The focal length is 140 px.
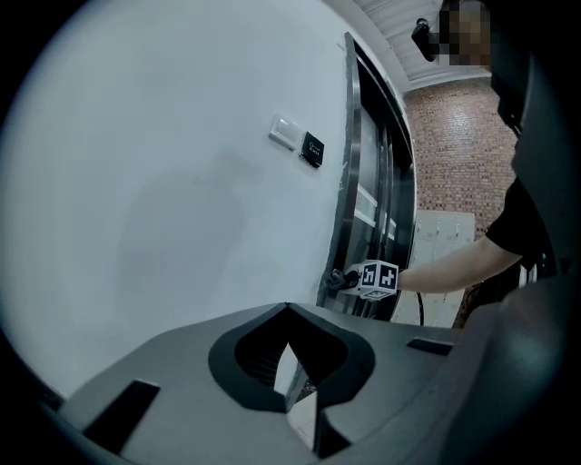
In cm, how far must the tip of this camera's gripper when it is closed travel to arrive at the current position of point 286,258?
25.7

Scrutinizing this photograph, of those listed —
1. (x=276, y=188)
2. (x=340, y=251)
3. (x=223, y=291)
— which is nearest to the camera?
(x=223, y=291)

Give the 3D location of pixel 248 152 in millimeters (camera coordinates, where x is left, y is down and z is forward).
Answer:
(95, -171, 283)

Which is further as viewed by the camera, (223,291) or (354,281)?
(354,281)

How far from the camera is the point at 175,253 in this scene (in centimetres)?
21.4

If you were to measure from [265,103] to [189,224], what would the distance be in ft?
1.176

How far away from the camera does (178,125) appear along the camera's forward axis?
0.189 meters

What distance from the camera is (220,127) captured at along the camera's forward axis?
0.240 metres

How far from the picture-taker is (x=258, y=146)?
29.5 cm

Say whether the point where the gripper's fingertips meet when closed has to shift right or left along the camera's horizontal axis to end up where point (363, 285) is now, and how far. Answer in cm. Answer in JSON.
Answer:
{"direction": "right", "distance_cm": 15.9}

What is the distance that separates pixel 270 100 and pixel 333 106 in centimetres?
32.3

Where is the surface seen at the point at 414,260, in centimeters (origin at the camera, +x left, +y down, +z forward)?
(-168.2, 45.0, 145.4)

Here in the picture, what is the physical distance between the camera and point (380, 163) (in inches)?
44.69

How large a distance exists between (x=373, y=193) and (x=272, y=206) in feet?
3.537

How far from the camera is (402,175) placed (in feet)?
5.487

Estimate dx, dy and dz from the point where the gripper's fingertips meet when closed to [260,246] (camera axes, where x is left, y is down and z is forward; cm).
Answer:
(7.7, -0.7, 20.9)

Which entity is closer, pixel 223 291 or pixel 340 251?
pixel 223 291

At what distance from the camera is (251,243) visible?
305 millimetres

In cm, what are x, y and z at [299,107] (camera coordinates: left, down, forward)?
(-2.8, -38.0, 35.3)

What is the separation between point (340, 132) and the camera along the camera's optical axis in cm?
47.8

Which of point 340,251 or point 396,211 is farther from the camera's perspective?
point 396,211

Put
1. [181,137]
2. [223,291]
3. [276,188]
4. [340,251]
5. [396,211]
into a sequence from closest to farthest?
[181,137] → [223,291] → [276,188] → [340,251] → [396,211]

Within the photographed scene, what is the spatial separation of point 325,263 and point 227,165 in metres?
0.414

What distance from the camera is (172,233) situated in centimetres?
20.9

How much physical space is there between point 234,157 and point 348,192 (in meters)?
0.385

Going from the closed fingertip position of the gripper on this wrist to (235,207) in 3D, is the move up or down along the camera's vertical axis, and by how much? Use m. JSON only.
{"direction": "up", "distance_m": 0.095}

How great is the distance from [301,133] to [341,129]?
25.0 cm
